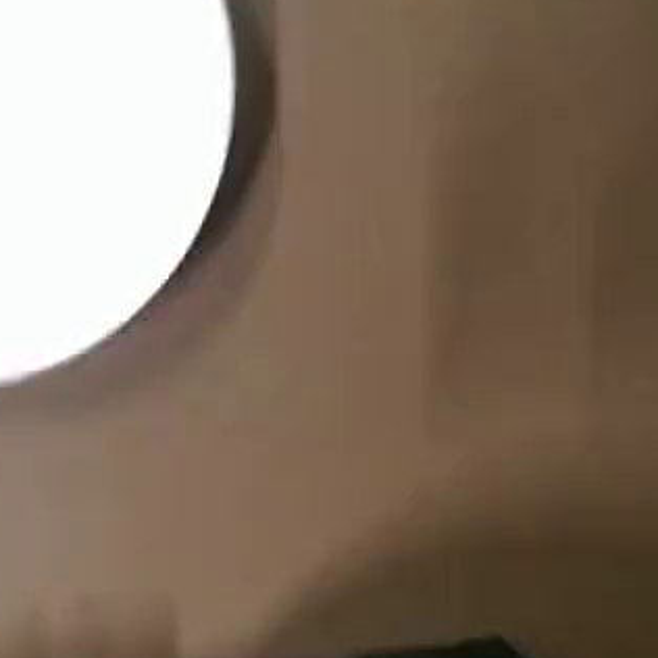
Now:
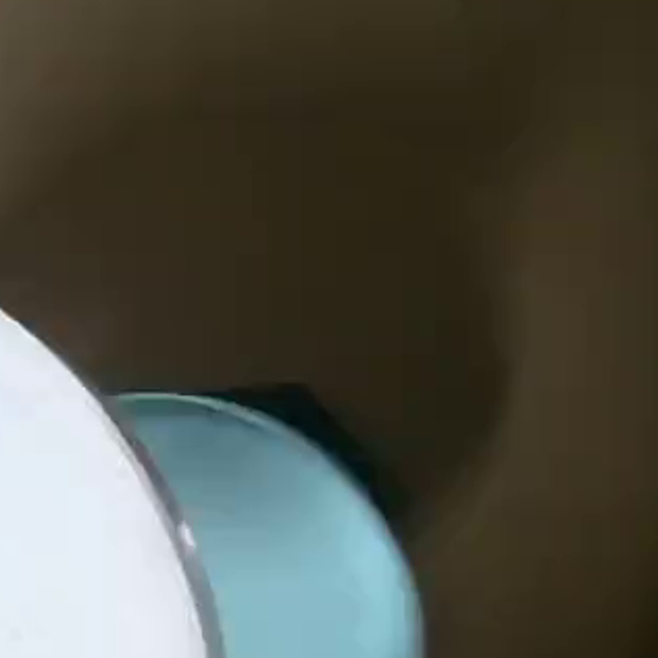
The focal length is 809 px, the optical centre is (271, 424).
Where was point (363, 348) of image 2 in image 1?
[559, 595]
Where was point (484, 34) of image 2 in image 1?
out of view
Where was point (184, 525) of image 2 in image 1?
moved
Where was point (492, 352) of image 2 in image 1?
out of view
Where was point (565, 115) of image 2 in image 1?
out of view
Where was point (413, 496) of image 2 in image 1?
out of view
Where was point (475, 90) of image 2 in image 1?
out of view
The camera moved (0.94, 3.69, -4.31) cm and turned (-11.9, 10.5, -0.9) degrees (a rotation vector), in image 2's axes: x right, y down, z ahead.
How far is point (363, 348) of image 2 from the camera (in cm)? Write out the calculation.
Match in image 1: (559, 595)
Lens distortion: small
Corrected for the turn = (559, 595) rotated by (11.9, -10.5, 0.9) degrees = (395, 423)
Parallax in y = 423 - 348 = 75 px
Pixels from centre = 423 - 424 = -1 px
Depth = (focal length × move down - pixels from centre × move ahead) / parallax = (809 × 3.69 - (-1) × (-4.31)) / 75 = (2985.21 - 4.31) / 75 = 2980.9 / 75 = 39.7 cm
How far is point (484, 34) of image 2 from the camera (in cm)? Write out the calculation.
Match in image 1: out of view, so can't triangulate
Estimated depth ≈ 34.2 cm
